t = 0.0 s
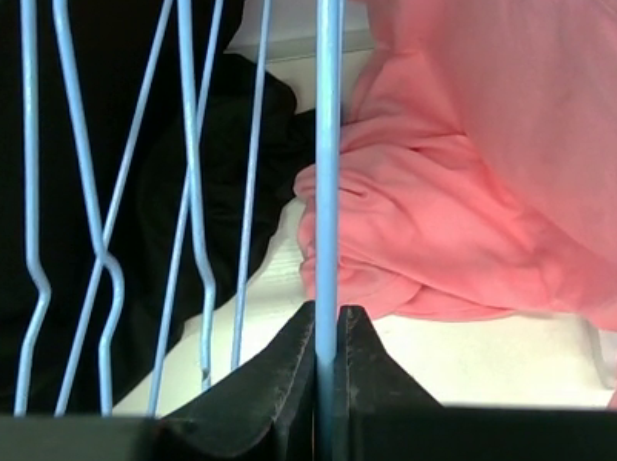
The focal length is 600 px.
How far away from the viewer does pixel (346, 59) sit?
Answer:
about 58.1 cm
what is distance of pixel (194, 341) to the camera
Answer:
about 52.3 cm
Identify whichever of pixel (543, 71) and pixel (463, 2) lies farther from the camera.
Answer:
pixel (463, 2)
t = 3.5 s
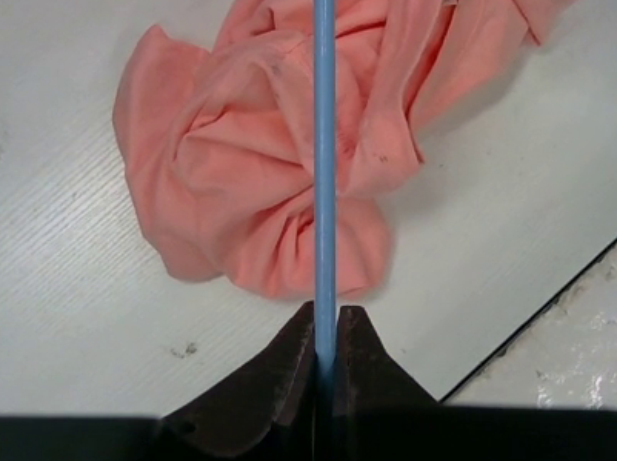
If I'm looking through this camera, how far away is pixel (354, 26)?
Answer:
about 36.5 cm
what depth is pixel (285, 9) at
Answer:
about 35.9 cm
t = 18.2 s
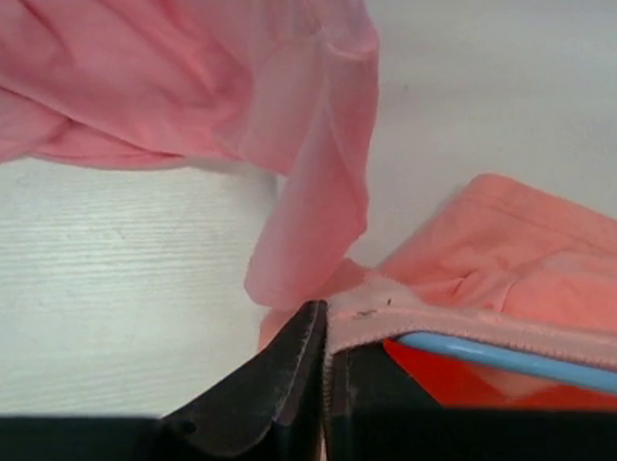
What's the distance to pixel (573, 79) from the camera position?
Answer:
about 47.5 cm
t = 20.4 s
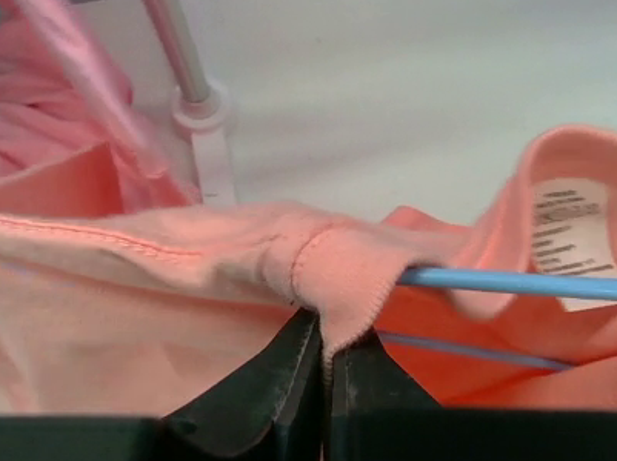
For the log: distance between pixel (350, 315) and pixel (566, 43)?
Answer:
about 61.3 cm
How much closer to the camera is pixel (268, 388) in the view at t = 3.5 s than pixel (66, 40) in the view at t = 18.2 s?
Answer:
31.0 cm
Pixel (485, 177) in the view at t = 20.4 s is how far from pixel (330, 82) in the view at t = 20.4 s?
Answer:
about 17.9 cm
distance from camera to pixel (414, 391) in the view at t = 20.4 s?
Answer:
about 8.8 cm
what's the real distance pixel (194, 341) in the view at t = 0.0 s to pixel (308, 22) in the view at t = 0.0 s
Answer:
about 31.7 cm
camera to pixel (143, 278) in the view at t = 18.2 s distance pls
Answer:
about 40.2 cm
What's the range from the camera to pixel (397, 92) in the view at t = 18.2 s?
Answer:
about 45.4 cm
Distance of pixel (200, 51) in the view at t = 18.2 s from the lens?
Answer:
about 42.1 cm
